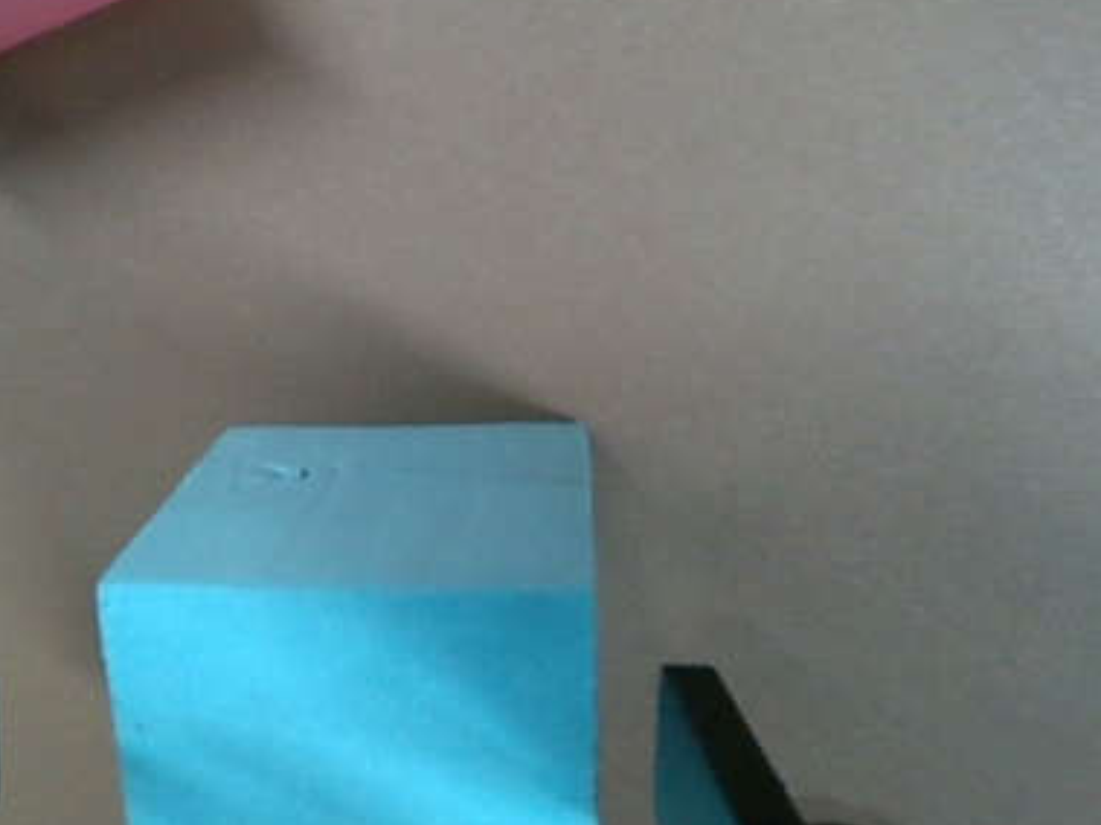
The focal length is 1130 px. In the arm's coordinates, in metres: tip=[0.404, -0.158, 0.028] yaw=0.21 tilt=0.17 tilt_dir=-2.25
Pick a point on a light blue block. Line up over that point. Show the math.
Light blue block: at (347, 721)
Where the gripper would land: (327, 719)
Offset right in the picture ≈ 0.008 m
Offset up in the picture ≈ 0.017 m
Picture right, in the arm's axes = (cos(yaw), sin(yaw)) = (cos(0.21), sin(0.21)) = (0.978, 0.208)
Picture up, in the arm's axes = (-sin(yaw), cos(yaw)) = (-0.208, 0.978)
Move = offset right * picture right + offset up * picture up = 0.008 * (0.978, 0.208) + 0.017 * (-0.208, 0.978) = (0.004, 0.018) m
Goal = tip + move = (0.404, -0.158) + (0.004, 0.018) = (0.408, -0.140) m
Length of the move = sqrt(0.004^2 + 0.018^2) = 0.018 m
Already lined up (within 0.02 m)? 0.018 < 0.02, so yes
